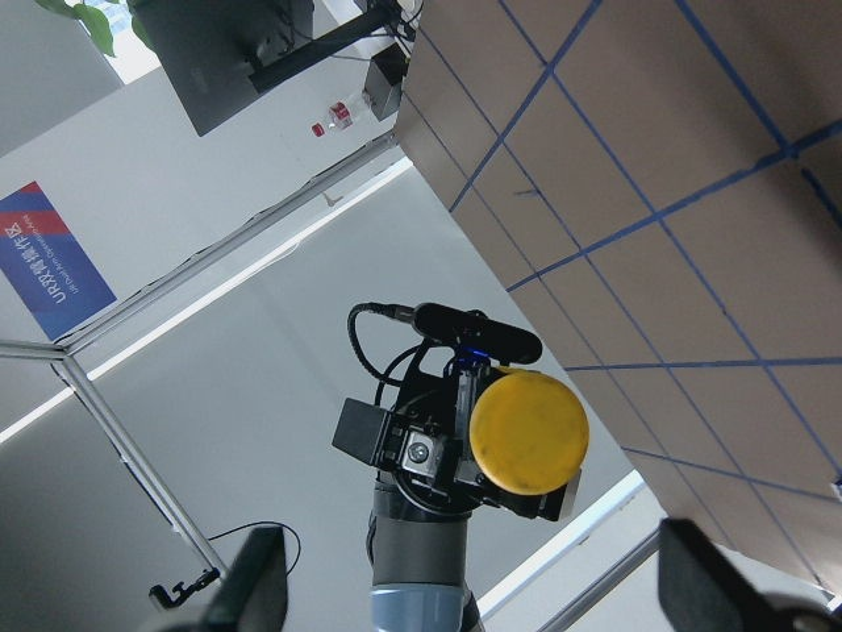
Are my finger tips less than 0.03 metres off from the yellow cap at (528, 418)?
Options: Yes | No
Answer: No
